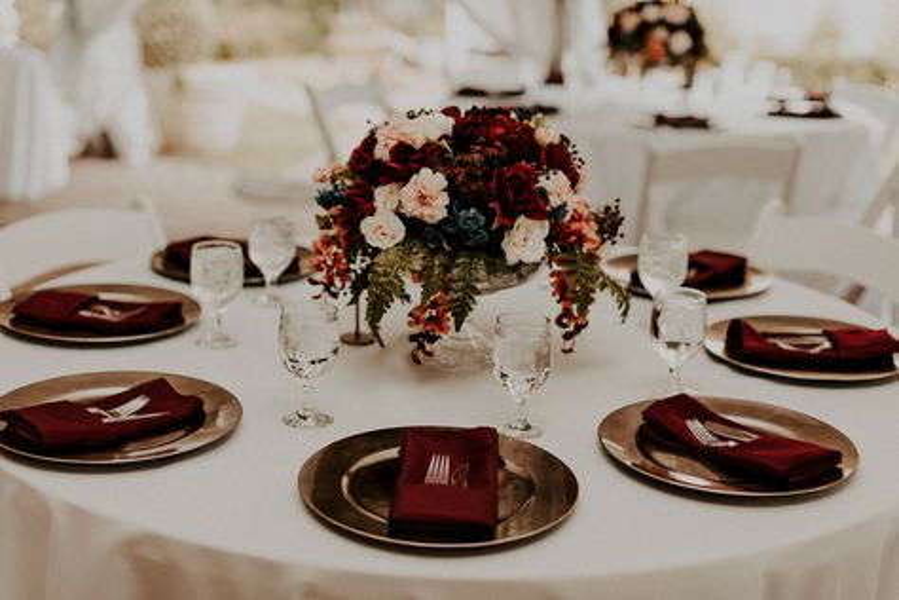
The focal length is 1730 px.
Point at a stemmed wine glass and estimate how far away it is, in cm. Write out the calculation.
Pixel: (308, 354)
Edges: (308, 302), (308, 426)
Apparent size = 426 - 302 = 124 px
Physical size: about 15.5 cm
Depth = focal length * physical size / apparent size = 1730 * 15.5 / 124 = 216.2 cm
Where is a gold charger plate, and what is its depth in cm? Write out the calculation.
Pixel: (374, 477)
Edges: (298, 483), (575, 496)
Apparent size = sqrt((575 - 298)^2 + (496 - 483)^2) = 277 px
Physical size: about 32.8 cm
Depth = focal length * physical size / apparent size = 1730 * 32.8 / 277 = 204.9 cm
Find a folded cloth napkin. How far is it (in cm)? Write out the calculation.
Pixel: (742, 454)
Edges: (643, 416), (835, 475)
Apparent size = sqrt((835 - 643)^2 + (475 - 416)^2) = 201 px
Physical size: about 24.1 cm
Depth = focal length * physical size / apparent size = 1730 * 24.1 / 201 = 207.4 cm
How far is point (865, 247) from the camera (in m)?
3.122
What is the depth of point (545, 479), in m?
2.072
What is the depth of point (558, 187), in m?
2.418
